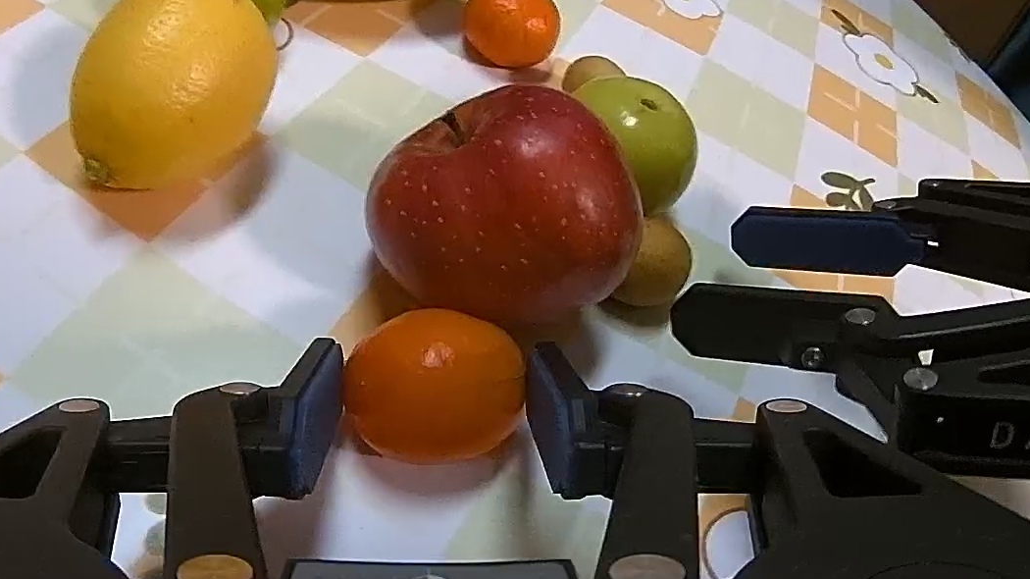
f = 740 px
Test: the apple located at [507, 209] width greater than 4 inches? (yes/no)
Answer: no
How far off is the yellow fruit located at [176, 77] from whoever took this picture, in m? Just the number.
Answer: 0.173
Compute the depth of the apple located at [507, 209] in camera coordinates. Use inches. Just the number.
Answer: 6.1
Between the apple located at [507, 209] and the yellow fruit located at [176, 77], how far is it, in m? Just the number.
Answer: 0.087
